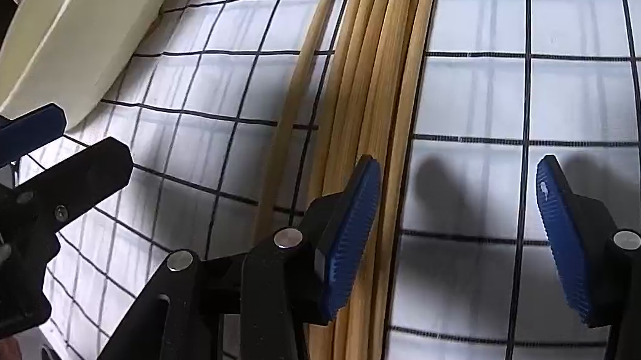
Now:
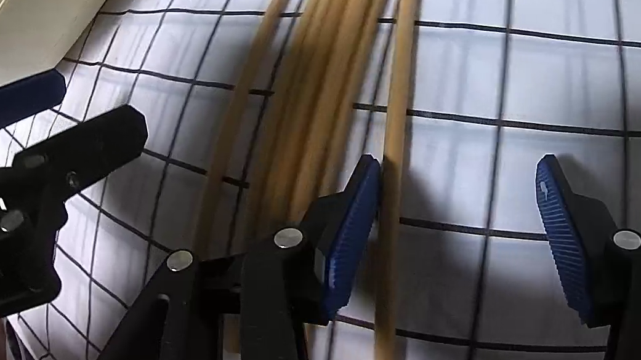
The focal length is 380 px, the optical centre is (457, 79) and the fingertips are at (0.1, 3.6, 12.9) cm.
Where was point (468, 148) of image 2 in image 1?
[499, 168]
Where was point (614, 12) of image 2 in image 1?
[626, 30]
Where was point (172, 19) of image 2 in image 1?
[208, 60]
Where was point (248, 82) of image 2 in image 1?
[291, 118]
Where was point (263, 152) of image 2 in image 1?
[313, 184]
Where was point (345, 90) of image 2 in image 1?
[385, 121]
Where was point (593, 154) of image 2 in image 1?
[613, 165]
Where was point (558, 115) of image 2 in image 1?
[579, 131]
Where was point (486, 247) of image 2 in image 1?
[519, 255]
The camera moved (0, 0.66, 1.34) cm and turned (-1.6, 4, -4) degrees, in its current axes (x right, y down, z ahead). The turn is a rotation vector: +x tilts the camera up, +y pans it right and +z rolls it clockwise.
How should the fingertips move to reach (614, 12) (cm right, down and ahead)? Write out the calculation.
Same point in image 1: (626, 30)
Lens distortion: too large to triangulate
Estimated depth ≈ 15.1 cm
Right of the camera ≈ 6.7 cm
Down from the camera ≈ -2.9 cm
Offset = (right, down, depth) - fingertips = (6.7, -2.9, 15.1) - (0.1, 3.6, 12.9) = (6.6, -6.5, 2.2) cm
If I closed now, would that point be between the fingertips? no
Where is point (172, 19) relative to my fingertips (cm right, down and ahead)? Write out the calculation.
Same point in image 1: (208, 60)
Lens distortion: too large to triangulate
Estimated depth ≈ 16.5 cm
Right of the camera ≈ -15.9 cm
Down from the camera ≈ -3.4 cm
Offset = (right, down, depth) - fingertips = (-15.9, -3.4, 16.5) - (0.1, 3.6, 12.9) = (-16.0, -7.0, 3.6) cm
If I closed now, would that point be between the fingertips? no
